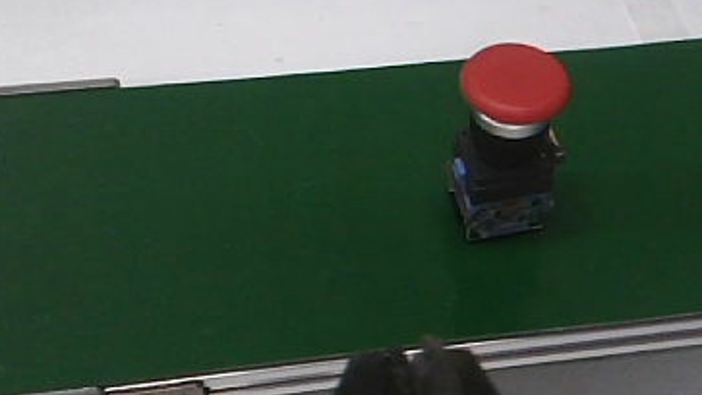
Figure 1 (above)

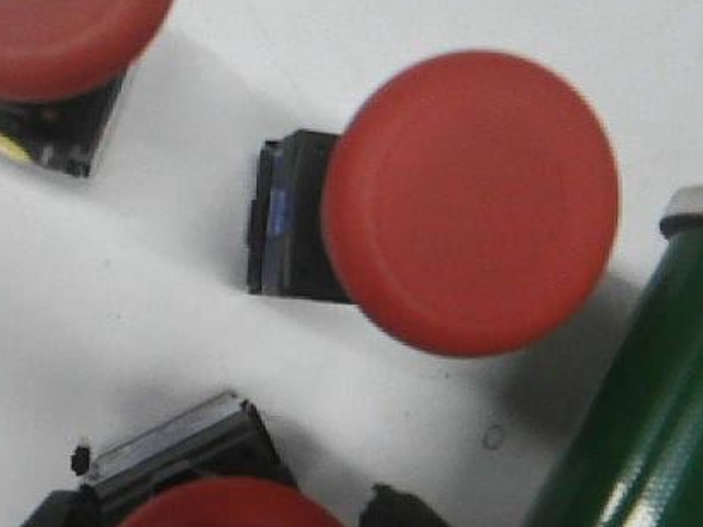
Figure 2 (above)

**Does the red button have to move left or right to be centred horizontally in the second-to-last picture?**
left

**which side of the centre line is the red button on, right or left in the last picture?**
right

